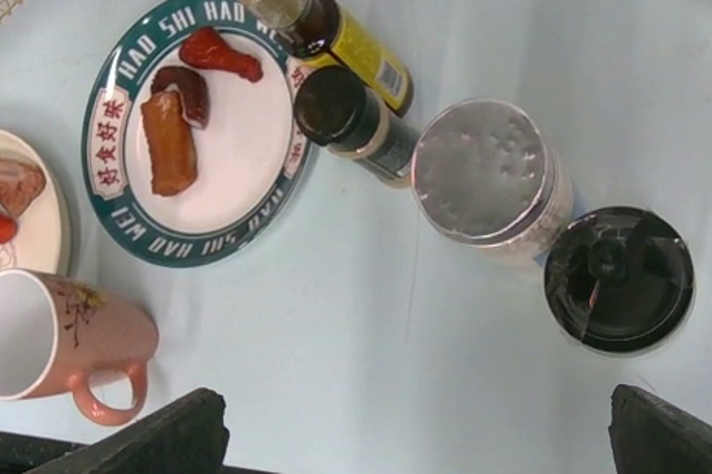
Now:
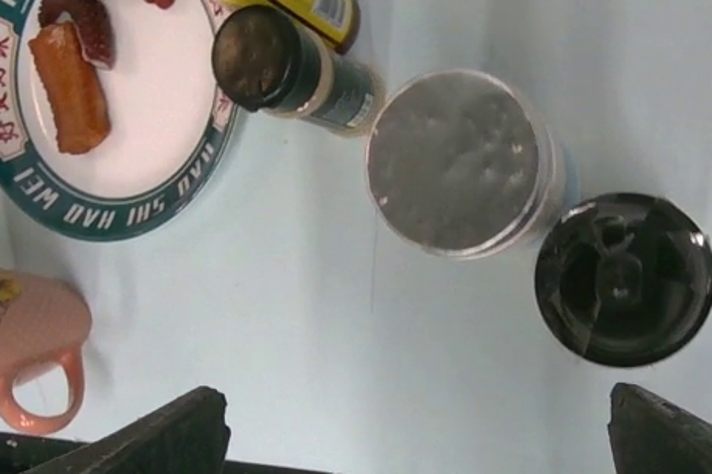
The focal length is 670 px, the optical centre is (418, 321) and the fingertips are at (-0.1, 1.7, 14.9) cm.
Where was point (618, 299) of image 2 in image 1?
[606, 273]
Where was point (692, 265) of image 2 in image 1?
[674, 263]
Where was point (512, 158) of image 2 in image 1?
[525, 164]
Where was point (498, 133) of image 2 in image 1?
[515, 146]
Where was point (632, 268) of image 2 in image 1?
[617, 246]
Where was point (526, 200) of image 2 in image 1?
[535, 194]
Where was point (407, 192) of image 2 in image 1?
[443, 190]
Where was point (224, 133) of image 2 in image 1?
[292, 180]
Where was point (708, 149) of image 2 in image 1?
[704, 204]
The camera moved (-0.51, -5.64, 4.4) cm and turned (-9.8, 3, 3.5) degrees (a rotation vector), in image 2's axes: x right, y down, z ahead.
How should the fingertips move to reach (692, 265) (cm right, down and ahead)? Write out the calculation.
In image 1: (674, 263)
Lens distortion: small
Without the rotation = (674, 263) rotated by (9.8, -3, -3.5) degrees = (634, 132)
Shift in y = 132 − 265 = -133 px
Pixels from centre = 132 − 321 = -189 px
Depth = (focal length × move down − pixels from centre × move ahead) / shift = (670 × (-5.64) − (-189) × 4.4) / (-133) = (-3778.8 − (-831.6)) / (-133) = -2947.2 / (-133) = 22.2 cm
Right of the camera = (x − centre x) × depth / focal length = (692 − 418) × 22.2 / 670 = 9.1 cm
Down from the camera = (y − centre y) × depth / focal length = (265 − 321) × 22.2 / 670 = -1.9 cm
From the fingertips = (right, down, depth) − fingertips = (9.1, -1.9, 22.2) − (-0.1, 1.7, 14.9) = (9.2, -3.6, 7.3) cm
Would the fingertips close on that exact spot? no
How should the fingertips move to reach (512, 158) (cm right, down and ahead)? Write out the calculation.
In image 1: (525, 164)
Lens distortion: small
Without the rotation = (525, 164) rotated by (9.8, -3, -3.5) degrees = (481, 33)
Shift in y = 33 − 158 = -125 px
Pixels from centre = 33 − 321 = -288 px
Depth = (focal length × move down − pixels from centre × move ahead) / shift = (670 × (-5.64) − (-288) × 4.4) / (-125) = (-3778.8 − (-1267.2)) / (-125) = -2511.6 / (-125) = 20.1 cm
Right of the camera = (x − centre x) × depth / focal length = (512 − 418) × 20.1 / 670 = 2.8 cm
Down from the camera = (y − centre y) × depth / focal length = (158 − 321) × 20.1 / 670 = -4.9 cm
From the fingertips = (right, down, depth) − fingertips = (2.8, -4.9, 20.1) − (-0.1, 1.7, 14.9) = (2.9, -6.6, 5.2) cm
Would the fingertips close on that exact spot? no
